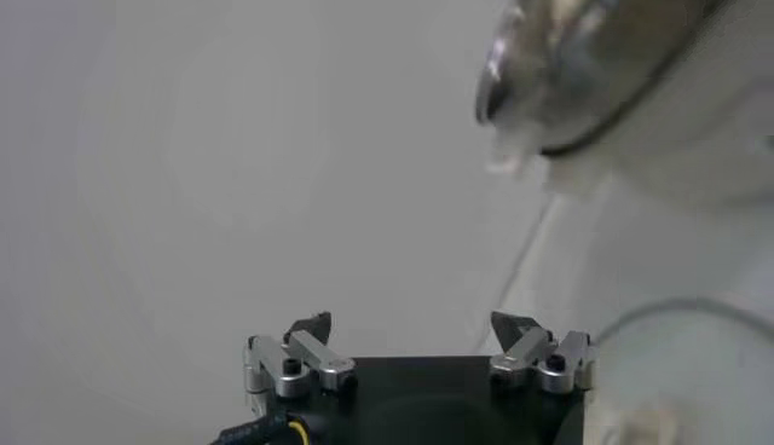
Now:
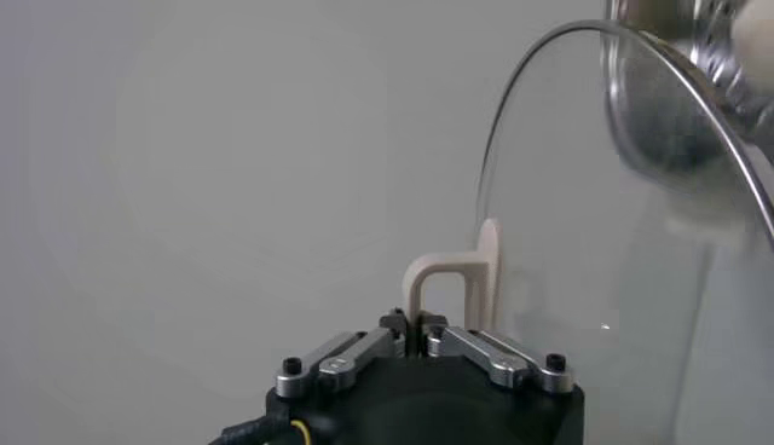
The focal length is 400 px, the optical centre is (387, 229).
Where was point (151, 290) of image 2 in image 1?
[3, 131]
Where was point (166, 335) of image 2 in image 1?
[4, 184]
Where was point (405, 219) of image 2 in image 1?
[299, 148]
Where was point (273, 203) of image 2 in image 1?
[178, 89]
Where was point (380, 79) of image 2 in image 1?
[318, 16]
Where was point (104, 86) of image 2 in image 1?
out of view
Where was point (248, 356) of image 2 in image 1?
[98, 232]
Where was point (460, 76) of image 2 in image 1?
[384, 42]
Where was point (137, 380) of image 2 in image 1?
out of view
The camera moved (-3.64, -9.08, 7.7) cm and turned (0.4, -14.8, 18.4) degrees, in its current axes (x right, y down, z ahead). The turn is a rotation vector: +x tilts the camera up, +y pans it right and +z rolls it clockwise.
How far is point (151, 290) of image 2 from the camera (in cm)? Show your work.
Match in image 1: (3, 131)
Lens distortion: small
With the camera's turn undone = (3, 131) rotated by (-0.4, 14.8, -18.4) degrees = (156, 240)
Parallax in y = 240 - 290 = -50 px
Pixels from centre = 240 - 229 = 11 px
Depth = (focal length · move down - pixels from centre · move ahead) / parallax = (400 · (-9.08) - 11 · 7.7) / (-50) = (-3632 - 84.7) / (-50) = -3716.7 / (-50) = 74.3 cm
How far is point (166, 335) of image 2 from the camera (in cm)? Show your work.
Match in image 1: (4, 184)
Lens distortion: small
With the camera's turn undone = (4, 184) rotated by (-0.4, 14.8, -18.4) degrees = (169, 281)
Parallax in y = 281 - 335 = -54 px
Pixels from centre = 281 - 229 = 52 px
Depth = (focal length · move down - pixels from centre · move ahead) / parallax = (400 · (-9.08) - 52 · 7.7) / (-54) = (-3632 - 400.4) / (-54) = -4032.4 / (-54) = 74.7 cm
